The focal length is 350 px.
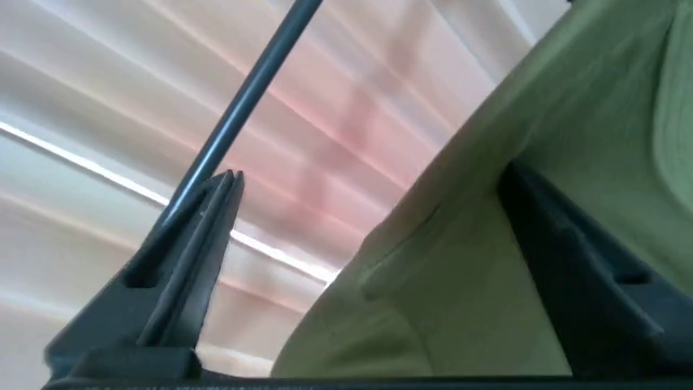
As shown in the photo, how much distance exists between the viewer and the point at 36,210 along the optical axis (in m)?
0.523

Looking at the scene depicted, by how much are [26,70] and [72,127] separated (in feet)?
0.273

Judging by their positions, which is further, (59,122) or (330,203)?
(330,203)

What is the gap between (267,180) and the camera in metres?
0.649

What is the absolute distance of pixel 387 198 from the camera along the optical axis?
30.56 inches

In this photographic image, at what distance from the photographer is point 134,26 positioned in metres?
0.490

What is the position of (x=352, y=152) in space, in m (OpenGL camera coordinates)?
(0.020, 0.088, -0.703)

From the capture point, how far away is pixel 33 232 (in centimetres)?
52.2

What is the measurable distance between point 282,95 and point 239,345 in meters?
0.494

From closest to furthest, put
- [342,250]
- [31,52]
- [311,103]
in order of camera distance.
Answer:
[31,52]
[311,103]
[342,250]

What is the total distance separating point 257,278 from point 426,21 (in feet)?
2.002

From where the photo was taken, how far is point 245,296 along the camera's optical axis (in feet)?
2.299

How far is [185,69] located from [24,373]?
0.549 metres

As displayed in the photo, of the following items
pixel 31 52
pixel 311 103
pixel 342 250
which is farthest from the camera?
pixel 342 250

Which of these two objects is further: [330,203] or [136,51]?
[330,203]

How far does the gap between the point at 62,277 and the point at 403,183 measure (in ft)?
2.104

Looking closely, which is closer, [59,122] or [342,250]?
[59,122]

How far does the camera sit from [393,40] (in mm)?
674

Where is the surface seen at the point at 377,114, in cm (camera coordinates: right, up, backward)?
(7.0, 16.5, -70.4)

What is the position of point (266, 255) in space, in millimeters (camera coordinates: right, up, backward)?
(-146, -113, -683)

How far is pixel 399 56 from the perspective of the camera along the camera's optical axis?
0.689m

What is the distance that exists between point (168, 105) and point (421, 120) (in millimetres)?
489

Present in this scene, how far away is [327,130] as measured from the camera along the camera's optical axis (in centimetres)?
66.8
